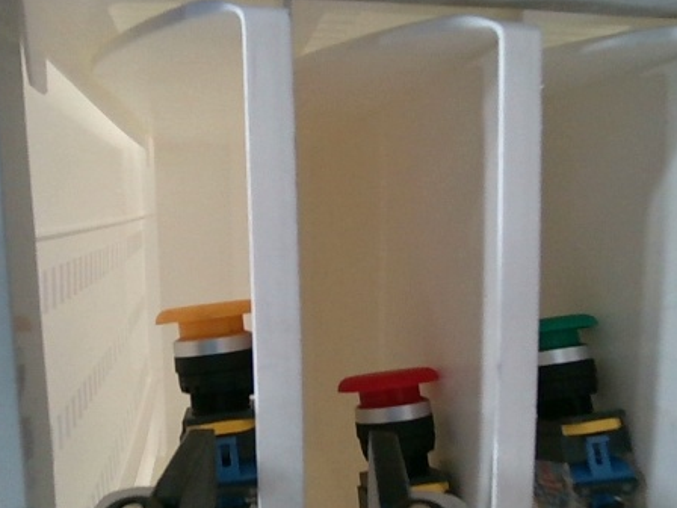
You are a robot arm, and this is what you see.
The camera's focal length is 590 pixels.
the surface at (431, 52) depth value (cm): 17.6
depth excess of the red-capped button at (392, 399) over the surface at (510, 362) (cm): 5.5
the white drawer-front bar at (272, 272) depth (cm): 14.0
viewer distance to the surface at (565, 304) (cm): 24.6
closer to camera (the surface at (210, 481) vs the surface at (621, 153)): surface at (210, 481)
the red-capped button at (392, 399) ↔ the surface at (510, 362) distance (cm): 6.6
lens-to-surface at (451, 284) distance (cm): 19.8
